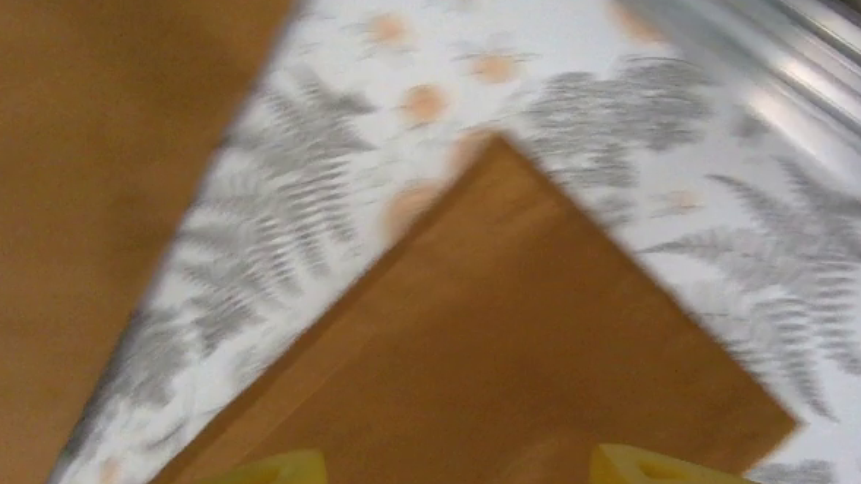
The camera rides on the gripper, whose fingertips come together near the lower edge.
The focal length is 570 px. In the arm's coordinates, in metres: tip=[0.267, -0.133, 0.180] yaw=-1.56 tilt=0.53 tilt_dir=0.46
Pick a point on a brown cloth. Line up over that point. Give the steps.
Brown cloth: pixel (503, 342)
Spot straight below the gripper: (545, 350)
Error right in the picture ≈ -0.019 m
Error up in the picture ≈ 0.003 m
Picture right, in the arm's axes = (cos(yaw), sin(yaw)) = (cos(-1.56), sin(-1.56)) = (0.011, -1.000)
Picture up, in the arm's axes = (-sin(yaw), cos(yaw)) = (1.000, 0.011)
Move = error right × picture right + error up × picture up = -0.019 × (0.011, -1.000) + 0.003 × (1.000, 0.011) = (0.003, 0.019) m
Target = tip + move = (0.267, -0.133) + (0.003, 0.019) = (0.270, -0.114) m
Distance to move = √(0.003² + 0.019²) = 0.019 m
Lined up to begin with (within 0.02 m)? 0.019 < 0.02, so yes
